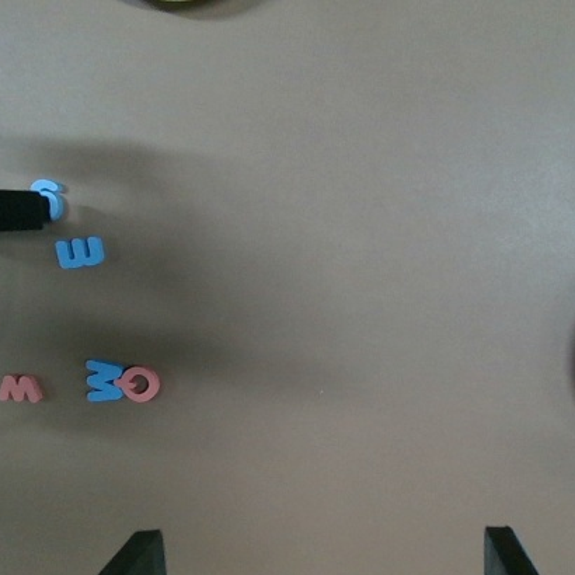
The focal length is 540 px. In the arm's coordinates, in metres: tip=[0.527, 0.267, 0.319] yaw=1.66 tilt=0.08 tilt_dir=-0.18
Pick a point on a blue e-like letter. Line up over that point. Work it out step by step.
Blue e-like letter: pixel (80, 253)
Going straight down, the gripper lands at: (354, 335)
Gap right in the picture ≈ -0.230 m
Gap up in the picture ≈ 0.076 m
Picture right, in the arm's axes = (cos(yaw), sin(yaw)) = (cos(1.66), sin(1.66)) = (-0.089, 0.996)
Picture up, in the arm's axes = (-sin(yaw), cos(yaw)) = (-0.996, -0.089)
Move = gap right * picture right + gap up * picture up = -0.230 * (-0.089, 0.996) + 0.076 * (-0.996, -0.089) = (-0.055, -0.236) m
Goal = tip + move = (0.527, 0.267) + (-0.055, -0.236) = (0.472, 0.031) m
Length of the move = sqrt((-0.055)^2 + (-0.236)^2) = 0.242 m
Lined up before the move (within 0.02 m)? 0.242 >= 0.02, so no
